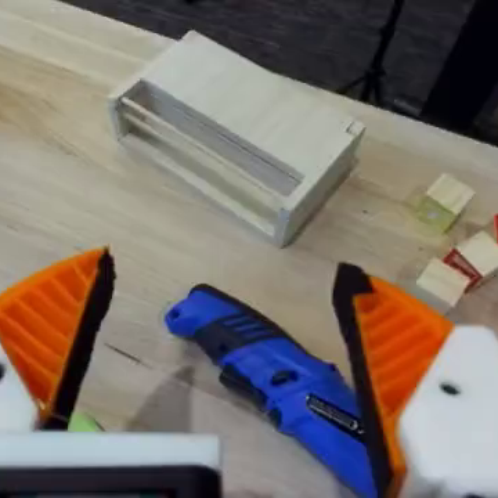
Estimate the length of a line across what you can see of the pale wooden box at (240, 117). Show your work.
True size ≈ 12.0 cm
Edge pixels: (195, 190), (269, 72)
Size in pixels = √((269 − 195)² + (190 − 72)²) = 139 px
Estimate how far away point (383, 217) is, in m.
0.426
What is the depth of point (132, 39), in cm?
53.6
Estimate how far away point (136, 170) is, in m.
0.447
